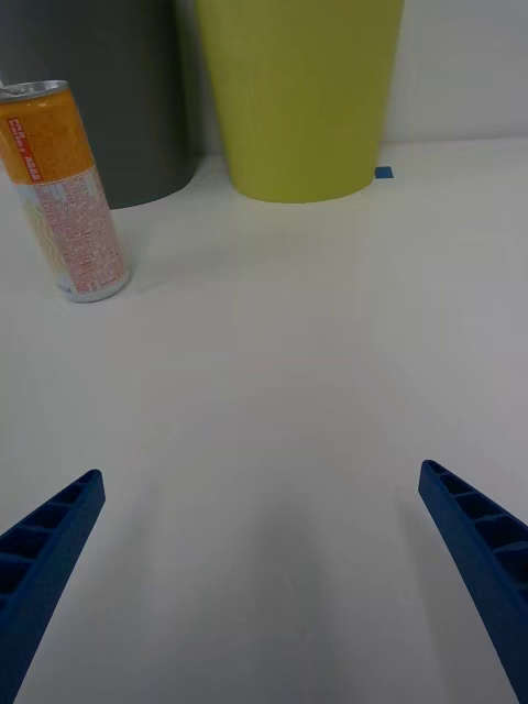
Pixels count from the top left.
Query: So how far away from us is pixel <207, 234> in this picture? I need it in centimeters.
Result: Close to 38.7 centimeters.
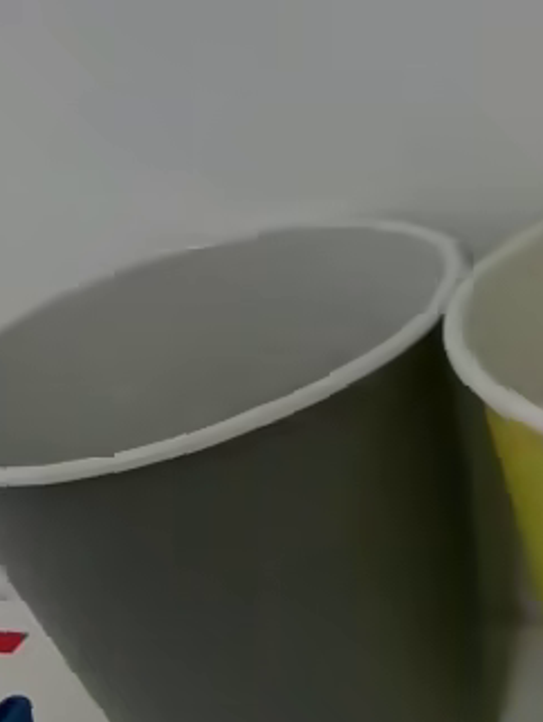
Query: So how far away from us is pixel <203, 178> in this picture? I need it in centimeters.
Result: Close to 41.5 centimeters.
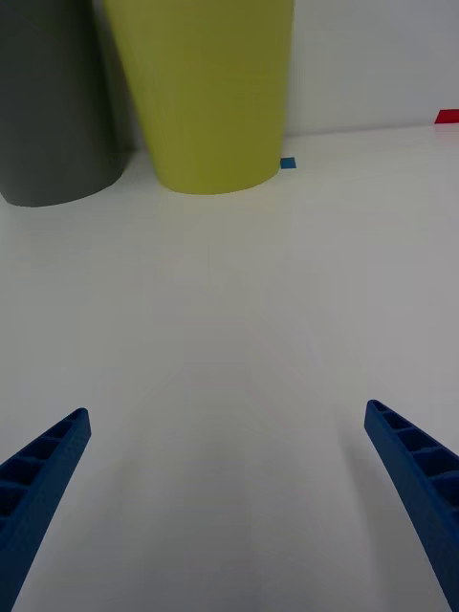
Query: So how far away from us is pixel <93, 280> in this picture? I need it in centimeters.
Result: Close to 31.4 centimeters.
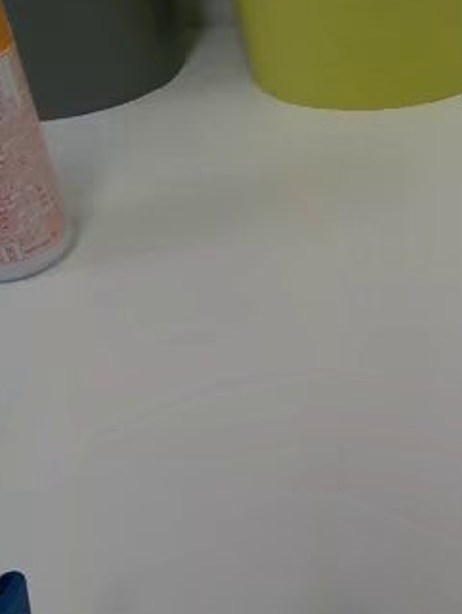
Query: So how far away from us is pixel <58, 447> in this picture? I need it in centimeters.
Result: Close to 23.9 centimeters.
